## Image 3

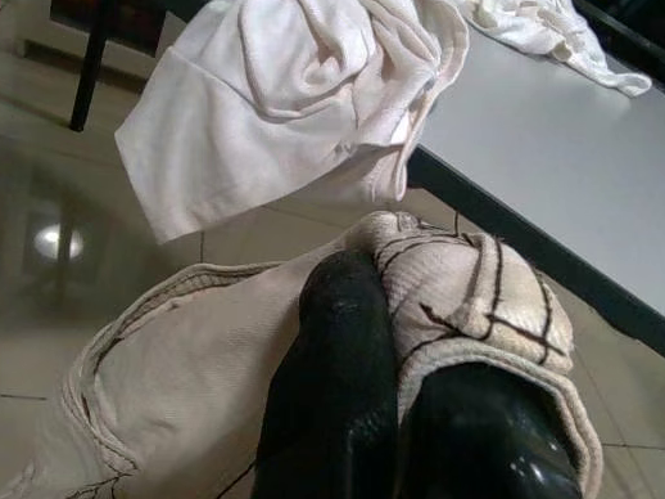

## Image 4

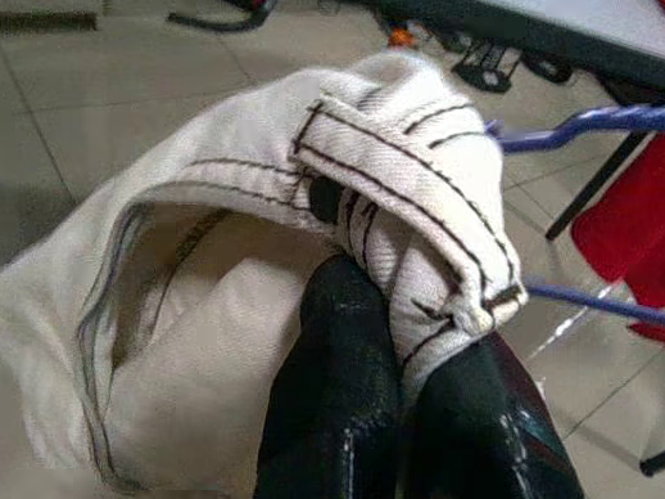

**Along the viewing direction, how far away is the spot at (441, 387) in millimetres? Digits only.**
61

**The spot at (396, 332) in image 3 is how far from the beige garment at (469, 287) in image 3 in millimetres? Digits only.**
11

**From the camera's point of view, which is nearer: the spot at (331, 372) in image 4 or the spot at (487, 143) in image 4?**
spot at (331, 372) in image 4

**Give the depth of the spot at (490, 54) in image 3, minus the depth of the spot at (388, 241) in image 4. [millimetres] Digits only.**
368

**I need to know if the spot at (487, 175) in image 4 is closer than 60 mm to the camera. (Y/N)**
N.

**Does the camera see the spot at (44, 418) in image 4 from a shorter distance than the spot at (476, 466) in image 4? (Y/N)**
N.

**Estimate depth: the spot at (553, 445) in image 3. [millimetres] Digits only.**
55

